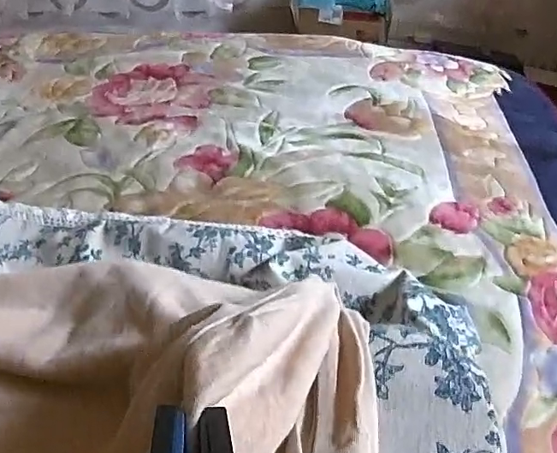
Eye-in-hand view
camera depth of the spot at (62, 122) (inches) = 35.7
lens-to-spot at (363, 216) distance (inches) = 27.9
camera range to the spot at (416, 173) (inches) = 31.5
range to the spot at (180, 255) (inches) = 23.9
